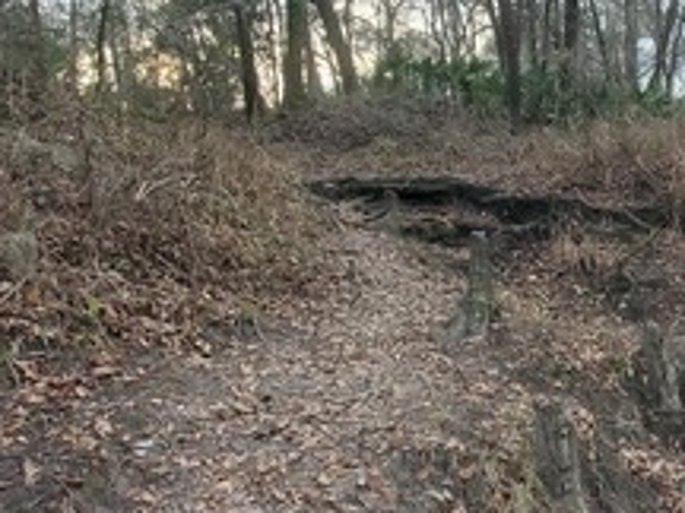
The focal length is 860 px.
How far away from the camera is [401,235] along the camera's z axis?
360 inches

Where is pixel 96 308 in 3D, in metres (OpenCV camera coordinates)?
(-1.29, 0.29, 5.12)

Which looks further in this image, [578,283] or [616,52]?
[616,52]

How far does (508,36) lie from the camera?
44.4 feet

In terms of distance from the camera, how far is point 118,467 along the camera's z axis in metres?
4.09

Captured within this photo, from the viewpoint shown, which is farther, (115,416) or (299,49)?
(299,49)

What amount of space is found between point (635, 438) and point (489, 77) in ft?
34.5

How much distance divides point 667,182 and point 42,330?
670 cm

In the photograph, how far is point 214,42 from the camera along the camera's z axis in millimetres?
12813

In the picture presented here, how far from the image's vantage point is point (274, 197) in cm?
751

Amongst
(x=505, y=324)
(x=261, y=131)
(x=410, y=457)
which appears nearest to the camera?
(x=410, y=457)

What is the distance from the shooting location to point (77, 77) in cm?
684

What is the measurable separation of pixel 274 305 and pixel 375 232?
3000 millimetres

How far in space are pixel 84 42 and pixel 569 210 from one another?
494cm

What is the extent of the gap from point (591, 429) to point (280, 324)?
86.3 inches

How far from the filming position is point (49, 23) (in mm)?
7168

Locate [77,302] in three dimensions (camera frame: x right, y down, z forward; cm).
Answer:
(-139, 26, 513)

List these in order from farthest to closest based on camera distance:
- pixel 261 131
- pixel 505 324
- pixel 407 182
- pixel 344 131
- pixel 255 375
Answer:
pixel 344 131 > pixel 261 131 > pixel 407 182 > pixel 505 324 > pixel 255 375

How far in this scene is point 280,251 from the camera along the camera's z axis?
6.85 m

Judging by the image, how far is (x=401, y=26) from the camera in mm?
28469

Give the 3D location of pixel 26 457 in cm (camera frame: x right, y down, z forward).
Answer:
(-128, 86, 400)

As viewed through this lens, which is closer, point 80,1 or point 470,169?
point 80,1

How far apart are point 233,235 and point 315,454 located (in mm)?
2461
